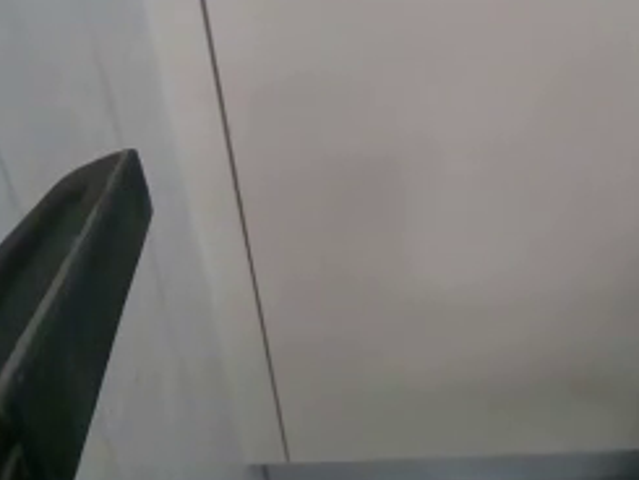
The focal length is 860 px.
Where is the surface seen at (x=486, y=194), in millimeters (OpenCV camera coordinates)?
(114, -31, 567)

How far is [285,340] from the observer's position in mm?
670

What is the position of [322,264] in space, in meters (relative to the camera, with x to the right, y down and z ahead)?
(0.003, 0.018, 0.620)

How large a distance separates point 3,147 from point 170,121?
0.719ft

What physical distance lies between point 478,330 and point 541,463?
0.740 ft

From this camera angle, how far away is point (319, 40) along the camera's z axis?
0.51 meters

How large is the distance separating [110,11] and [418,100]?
0.19 meters

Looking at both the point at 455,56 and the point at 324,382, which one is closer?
the point at 455,56

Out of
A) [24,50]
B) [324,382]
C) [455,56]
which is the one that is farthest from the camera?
[324,382]

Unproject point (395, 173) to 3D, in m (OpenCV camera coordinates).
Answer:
(0.052, -0.044, 0.565)

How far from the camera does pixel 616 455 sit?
788 millimetres

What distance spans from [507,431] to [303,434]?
7.06 inches

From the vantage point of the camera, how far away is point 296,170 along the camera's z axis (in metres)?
0.57

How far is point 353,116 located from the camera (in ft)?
1.77

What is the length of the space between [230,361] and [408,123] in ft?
0.85

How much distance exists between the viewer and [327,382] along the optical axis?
69.7cm

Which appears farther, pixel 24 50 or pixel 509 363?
pixel 509 363

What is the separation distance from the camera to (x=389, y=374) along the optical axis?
0.69m

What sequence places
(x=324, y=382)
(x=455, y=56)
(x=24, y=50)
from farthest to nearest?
1. (x=324, y=382)
2. (x=455, y=56)
3. (x=24, y=50)

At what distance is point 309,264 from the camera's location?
0.62m

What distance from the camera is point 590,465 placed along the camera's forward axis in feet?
2.62

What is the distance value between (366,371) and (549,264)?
17.8 centimetres

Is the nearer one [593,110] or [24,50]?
[24,50]
